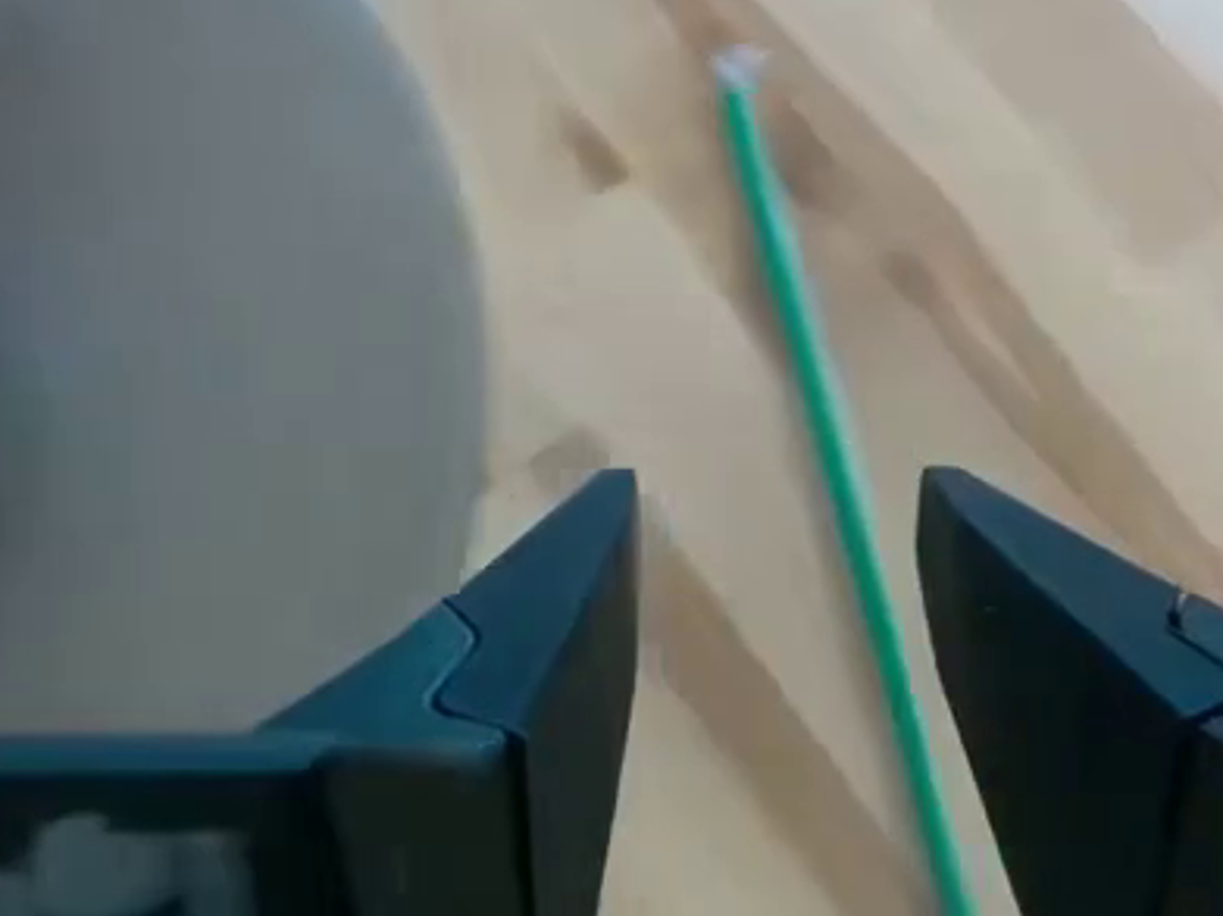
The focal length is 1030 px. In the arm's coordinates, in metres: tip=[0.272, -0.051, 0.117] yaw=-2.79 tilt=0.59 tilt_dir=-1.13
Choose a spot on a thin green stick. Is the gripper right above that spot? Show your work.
Thin green stick: at (836, 470)
Where the gripper would land: (784, 561)
Offset right in the image: about 0.012 m
Offset up in the image: about 0.021 m
Image right, in the arm's axes = (cos(yaw), sin(yaw)) = (cos(-2.79), sin(-2.79)) = (-0.939, -0.344)
Image up, in the arm's axes = (-sin(yaw), cos(yaw)) = (0.344, -0.939)
Move = offset right * image right + offset up * image up = 0.012 * (-0.939, -0.344) + 0.021 * (0.344, -0.939) = (-0.004, -0.024) m
New position = tip + move = (0.272, -0.051) + (-0.004, -0.024) = (0.268, -0.075) m
Distance to move = sqrt((-0.004)^2 + (-0.024)^2) = 0.024 m
Lined up (within 0.02 m)? 0.024 >= 0.02, so no
